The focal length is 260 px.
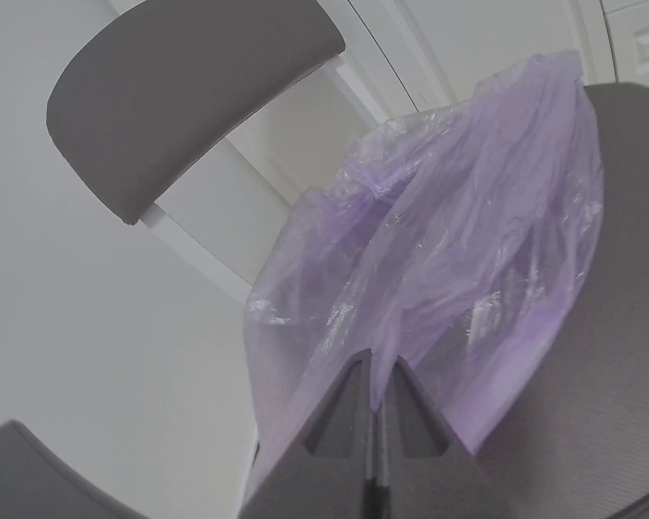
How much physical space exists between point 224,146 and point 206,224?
240 mm

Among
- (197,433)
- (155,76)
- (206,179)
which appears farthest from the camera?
(206,179)

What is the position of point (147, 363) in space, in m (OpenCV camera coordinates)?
(-0.397, 0.237, 0.538)

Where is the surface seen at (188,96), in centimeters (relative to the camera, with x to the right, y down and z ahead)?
(-15.2, -16.4, 23.7)

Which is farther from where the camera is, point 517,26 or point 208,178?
point 208,178

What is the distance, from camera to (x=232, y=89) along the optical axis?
0.256 meters

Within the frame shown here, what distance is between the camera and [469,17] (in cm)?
26.6

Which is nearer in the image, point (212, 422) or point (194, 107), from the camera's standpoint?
point (194, 107)

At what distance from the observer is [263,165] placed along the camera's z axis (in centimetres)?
61.6

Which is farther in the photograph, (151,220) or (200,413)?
(200,413)

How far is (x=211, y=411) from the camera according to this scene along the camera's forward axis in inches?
23.97

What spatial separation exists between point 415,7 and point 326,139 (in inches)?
12.01

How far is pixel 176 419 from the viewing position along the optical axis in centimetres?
54.0

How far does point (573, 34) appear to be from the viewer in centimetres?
21.1

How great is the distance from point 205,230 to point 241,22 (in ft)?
1.870

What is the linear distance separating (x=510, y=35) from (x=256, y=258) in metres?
0.843

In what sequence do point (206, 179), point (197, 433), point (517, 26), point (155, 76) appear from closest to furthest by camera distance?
point (155, 76) < point (517, 26) < point (197, 433) < point (206, 179)

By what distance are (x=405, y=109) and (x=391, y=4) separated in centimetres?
19.2

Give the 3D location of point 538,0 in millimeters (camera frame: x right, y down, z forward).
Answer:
(318, -398, 199)

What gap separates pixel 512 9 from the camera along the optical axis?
0.751 ft

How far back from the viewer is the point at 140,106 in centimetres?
21.8

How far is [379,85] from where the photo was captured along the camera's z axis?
1.324ft

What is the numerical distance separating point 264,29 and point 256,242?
2.134 ft
